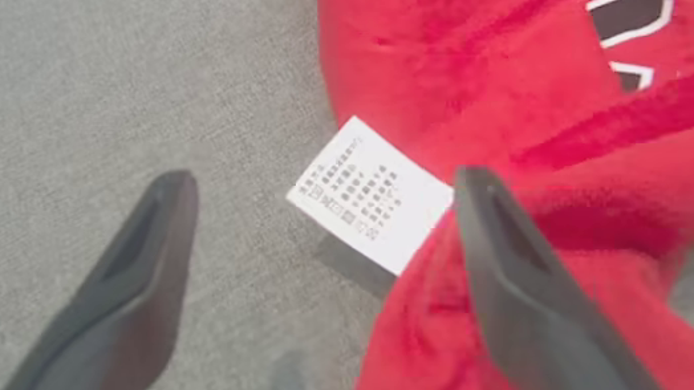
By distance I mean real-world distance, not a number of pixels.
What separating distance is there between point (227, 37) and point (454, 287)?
0.13 m

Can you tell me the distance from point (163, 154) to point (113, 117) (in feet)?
0.10

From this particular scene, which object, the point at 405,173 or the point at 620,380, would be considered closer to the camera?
the point at 620,380

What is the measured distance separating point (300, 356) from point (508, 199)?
0.284 feet

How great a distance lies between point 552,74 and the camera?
17.0cm

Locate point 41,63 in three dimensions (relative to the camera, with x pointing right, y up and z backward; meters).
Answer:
(-0.117, 0.050, -0.245)

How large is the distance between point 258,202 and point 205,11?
90 mm

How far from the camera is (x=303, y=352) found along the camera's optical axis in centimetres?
16.3

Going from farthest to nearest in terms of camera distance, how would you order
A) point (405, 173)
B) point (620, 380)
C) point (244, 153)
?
point (244, 153) → point (405, 173) → point (620, 380)

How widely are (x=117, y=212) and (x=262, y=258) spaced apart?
5.0 centimetres

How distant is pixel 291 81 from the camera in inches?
8.11

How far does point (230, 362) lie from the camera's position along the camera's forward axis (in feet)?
0.54

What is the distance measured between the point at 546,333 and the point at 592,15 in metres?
0.14

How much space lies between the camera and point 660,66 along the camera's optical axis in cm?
17.2

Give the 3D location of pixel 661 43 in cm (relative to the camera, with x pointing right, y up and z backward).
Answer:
(8.5, 4.1, -17.5)

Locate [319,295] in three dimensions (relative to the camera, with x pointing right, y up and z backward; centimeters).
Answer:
(-0.7, -2.4, -16.9)

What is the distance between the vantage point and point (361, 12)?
0.17 meters

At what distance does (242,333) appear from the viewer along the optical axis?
0.17m

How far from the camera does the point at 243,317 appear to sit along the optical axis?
17.0 centimetres

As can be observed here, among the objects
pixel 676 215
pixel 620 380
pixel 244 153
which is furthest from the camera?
pixel 244 153

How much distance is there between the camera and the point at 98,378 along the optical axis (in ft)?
0.24

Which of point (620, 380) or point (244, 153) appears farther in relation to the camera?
point (244, 153)
